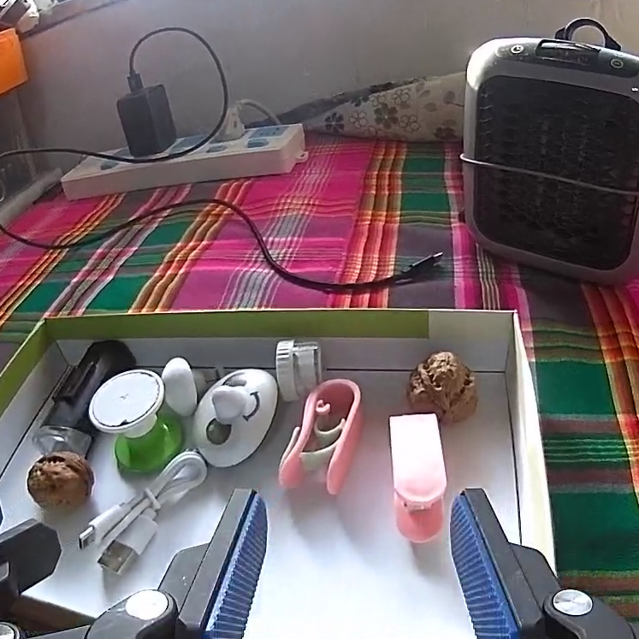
Width-wise, the pink clip at <417, 446> comes in at 1.7 cm.
From where the picture was taken, the pink clip at <417, 446> is about 18.1 cm away.
From the viewpoint of this photo, the small grey heater is 23.3 cm away.
